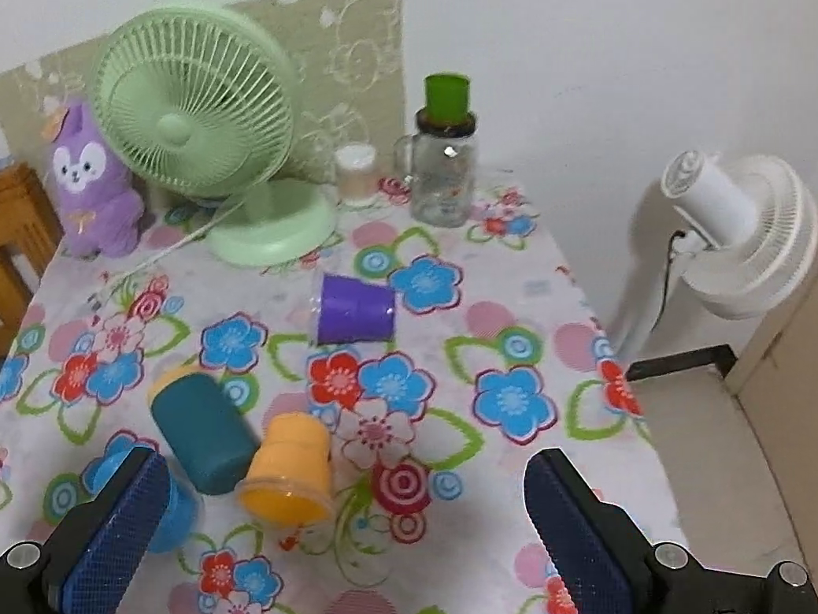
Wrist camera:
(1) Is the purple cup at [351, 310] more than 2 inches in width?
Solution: yes
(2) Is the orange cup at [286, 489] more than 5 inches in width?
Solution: no
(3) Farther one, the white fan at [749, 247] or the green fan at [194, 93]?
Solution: white fan
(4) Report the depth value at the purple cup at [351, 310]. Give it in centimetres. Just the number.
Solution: 45.1
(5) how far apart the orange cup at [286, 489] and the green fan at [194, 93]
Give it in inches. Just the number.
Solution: 13.0
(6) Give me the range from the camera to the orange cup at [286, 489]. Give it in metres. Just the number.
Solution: 0.315
